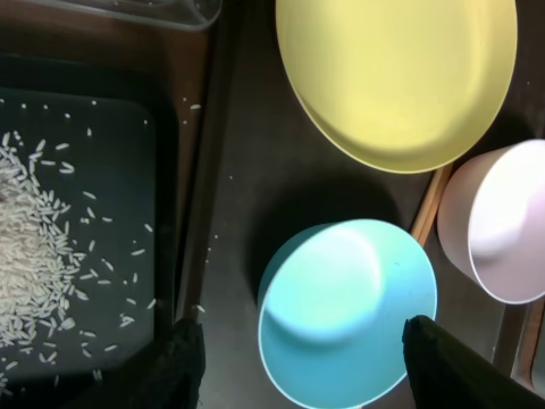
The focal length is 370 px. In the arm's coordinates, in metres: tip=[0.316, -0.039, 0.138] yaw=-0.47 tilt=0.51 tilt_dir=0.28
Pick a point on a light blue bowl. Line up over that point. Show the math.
Light blue bowl: at (348, 283)
Where the gripper would land: (212, 233)
Offset right in the image ≈ 0.096 m
Offset up in the image ≈ -0.042 m
Image right, in the arm's axes = (cos(yaw), sin(yaw)) = (cos(-0.47), sin(-0.47)) = (0.892, -0.453)
Image up, in the arm's axes = (-sin(yaw), cos(yaw)) = (0.453, 0.892)
Move = offset right × image right + offset up × image up = 0.096 × (0.892, -0.453) + (-0.042) × (0.453, 0.892) = (0.067, -0.081) m
Goal = tip + move = (0.316, -0.039) + (0.067, -0.081) = (0.383, -0.120) m
Length of the move = √(0.067² + (-0.081)²) = 0.105 m
Lined up to begin with (within 0.02 m)? 0.105 ≥ 0.02, so no
